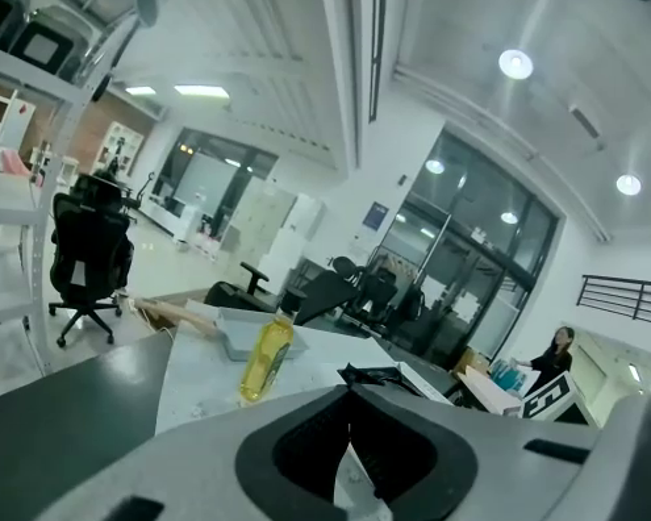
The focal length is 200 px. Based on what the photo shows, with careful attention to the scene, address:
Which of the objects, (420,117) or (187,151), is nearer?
(420,117)

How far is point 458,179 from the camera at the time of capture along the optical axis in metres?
3.473

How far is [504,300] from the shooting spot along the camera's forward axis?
3235mm

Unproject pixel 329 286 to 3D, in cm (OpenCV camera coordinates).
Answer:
(2.7, 17.8, 138.0)

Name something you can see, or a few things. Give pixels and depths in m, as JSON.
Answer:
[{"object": "yellow bottle", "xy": [263, 358], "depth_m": 0.269}]

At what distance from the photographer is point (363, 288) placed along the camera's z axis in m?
2.922

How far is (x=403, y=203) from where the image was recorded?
3412mm

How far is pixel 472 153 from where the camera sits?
344.5cm

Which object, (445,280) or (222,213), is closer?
(445,280)

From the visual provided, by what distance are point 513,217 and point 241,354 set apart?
5272mm

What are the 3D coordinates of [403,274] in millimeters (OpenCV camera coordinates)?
(1409, 232, 3451)

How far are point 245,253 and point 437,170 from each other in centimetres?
391.3

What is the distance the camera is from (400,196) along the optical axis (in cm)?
335.4

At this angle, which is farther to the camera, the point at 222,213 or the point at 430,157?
the point at 222,213

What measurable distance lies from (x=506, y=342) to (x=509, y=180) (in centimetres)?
362.2

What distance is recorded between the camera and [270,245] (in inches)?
125.36

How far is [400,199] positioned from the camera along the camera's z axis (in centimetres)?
335.3

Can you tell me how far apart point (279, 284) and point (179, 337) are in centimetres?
279.4
